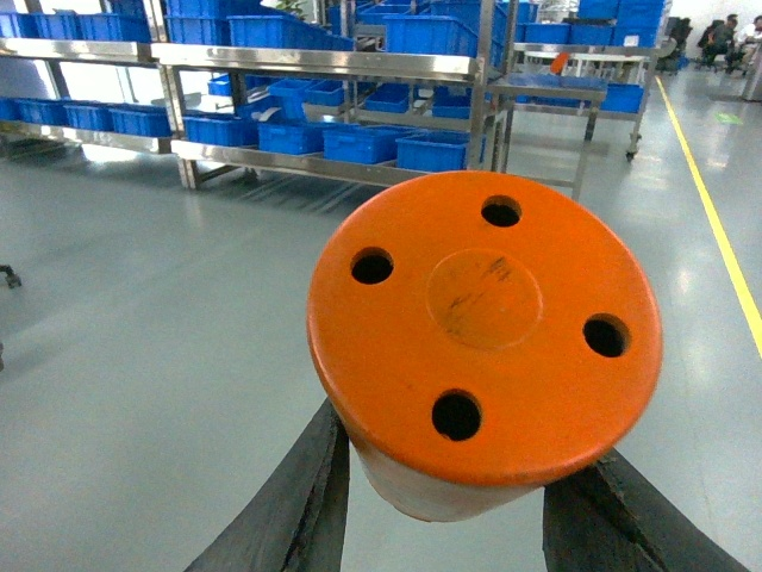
Question: How much is the width of the orange cap?
Options: 0.090 m | 0.048 m
Answer: 0.048 m

Question: depth from camera for the orange cap
Options: 0.030 m | 0.062 m
Answer: 0.062 m

